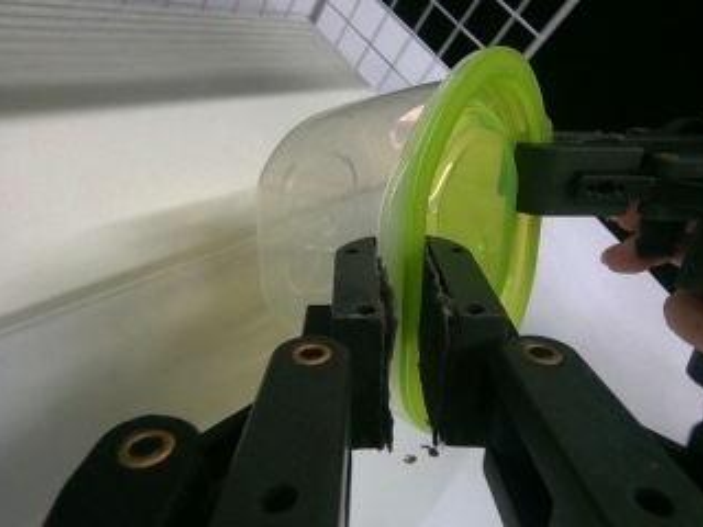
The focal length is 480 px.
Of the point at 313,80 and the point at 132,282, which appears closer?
the point at 132,282

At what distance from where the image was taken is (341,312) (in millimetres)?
78

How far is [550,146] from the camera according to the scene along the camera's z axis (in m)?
0.159

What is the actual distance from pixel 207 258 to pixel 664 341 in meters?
0.381

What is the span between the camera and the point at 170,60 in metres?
0.252

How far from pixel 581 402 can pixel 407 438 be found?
0.519 ft

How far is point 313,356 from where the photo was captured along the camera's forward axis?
0.237 ft

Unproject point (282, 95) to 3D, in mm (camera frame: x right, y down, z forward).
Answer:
(-42, -102, 290)

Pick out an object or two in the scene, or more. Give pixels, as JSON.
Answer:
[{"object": "clear container", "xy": [328, 207]}]

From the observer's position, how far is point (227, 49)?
28.7cm

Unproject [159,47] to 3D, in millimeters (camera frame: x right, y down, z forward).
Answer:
(-103, -116, 254)

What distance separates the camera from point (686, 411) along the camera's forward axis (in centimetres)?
34.5

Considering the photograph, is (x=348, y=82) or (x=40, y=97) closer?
(x=40, y=97)

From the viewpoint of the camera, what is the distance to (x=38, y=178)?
17.3 cm

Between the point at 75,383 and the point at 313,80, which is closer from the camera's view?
the point at 75,383

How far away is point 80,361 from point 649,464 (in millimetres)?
163

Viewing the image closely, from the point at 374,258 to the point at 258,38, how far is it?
268mm

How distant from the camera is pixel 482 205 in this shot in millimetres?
165
